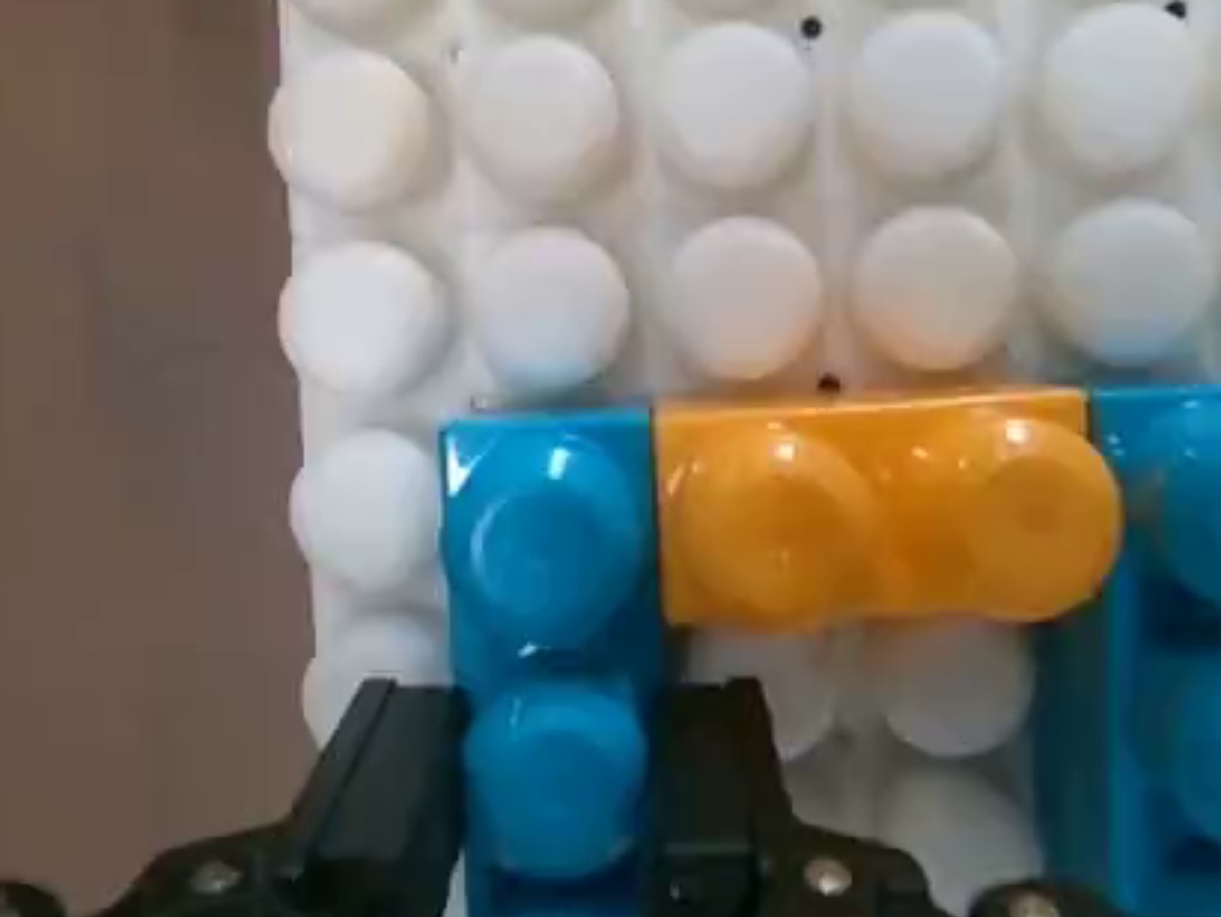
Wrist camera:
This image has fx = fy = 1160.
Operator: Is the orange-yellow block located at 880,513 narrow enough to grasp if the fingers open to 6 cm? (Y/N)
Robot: Y
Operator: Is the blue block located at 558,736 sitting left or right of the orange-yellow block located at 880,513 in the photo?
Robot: Left
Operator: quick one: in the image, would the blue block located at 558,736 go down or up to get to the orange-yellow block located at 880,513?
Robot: Up
